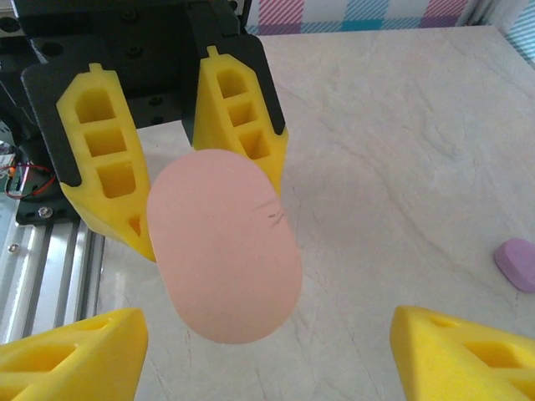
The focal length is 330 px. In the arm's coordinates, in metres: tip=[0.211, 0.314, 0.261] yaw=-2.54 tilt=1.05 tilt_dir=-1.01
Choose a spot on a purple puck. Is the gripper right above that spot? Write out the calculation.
Purple puck: pixel (515, 255)
Spot straight below the gripper: (268, 325)
Offset right in the picture ~ 0.288 m
Offset up in the picture ~ 0.126 m
Picture right, in the arm's axes = (cos(yaw), sin(yaw)) = (cos(-2.54), sin(-2.54)) = (-0.824, -0.566)
Picture up, in the arm's axes = (-sin(yaw), cos(yaw)) = (0.566, -0.824)
Move = offset right * picture right + offset up * picture up = 0.288 * (-0.824, -0.566) + 0.126 * (0.566, -0.824) = (-0.166, -0.267) m
Target = tip + move = (0.211, 0.314) + (-0.166, -0.267) = (0.045, 0.047) m
Distance to move = sqrt((-0.166)**2 + (-0.267)**2) = 0.314 m
Lined up (within 0.02 m)? 0.314 >= 0.02, so no
